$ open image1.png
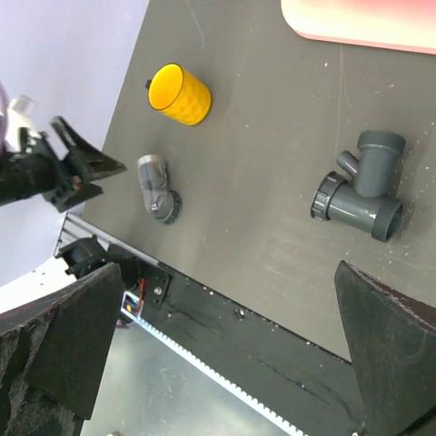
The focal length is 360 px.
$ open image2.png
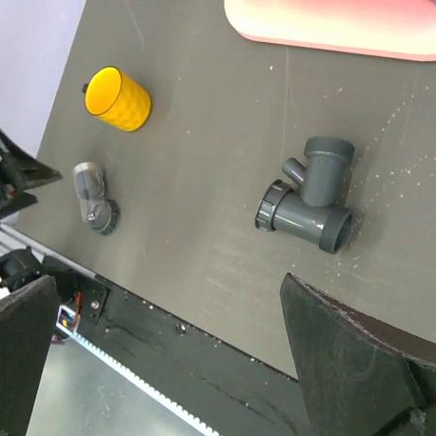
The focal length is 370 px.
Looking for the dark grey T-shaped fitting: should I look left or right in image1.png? Right.
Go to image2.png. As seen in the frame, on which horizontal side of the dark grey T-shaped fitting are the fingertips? Left.
